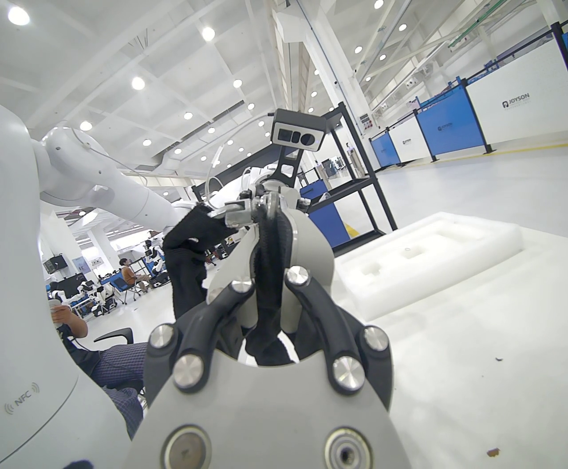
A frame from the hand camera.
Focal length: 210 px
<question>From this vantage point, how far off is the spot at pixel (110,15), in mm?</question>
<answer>Roughly 2082 mm.</answer>
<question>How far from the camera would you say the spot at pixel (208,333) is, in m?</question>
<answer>Roughly 0.070 m.</answer>
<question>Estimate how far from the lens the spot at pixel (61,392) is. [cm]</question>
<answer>Roughly 23.9 cm.</answer>
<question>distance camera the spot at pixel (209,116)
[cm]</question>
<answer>Roughly 496.4 cm.</answer>
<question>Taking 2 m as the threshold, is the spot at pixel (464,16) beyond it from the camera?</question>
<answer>Yep.</answer>
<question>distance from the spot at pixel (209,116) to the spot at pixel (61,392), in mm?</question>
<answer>Roughly 5673 mm.</answer>
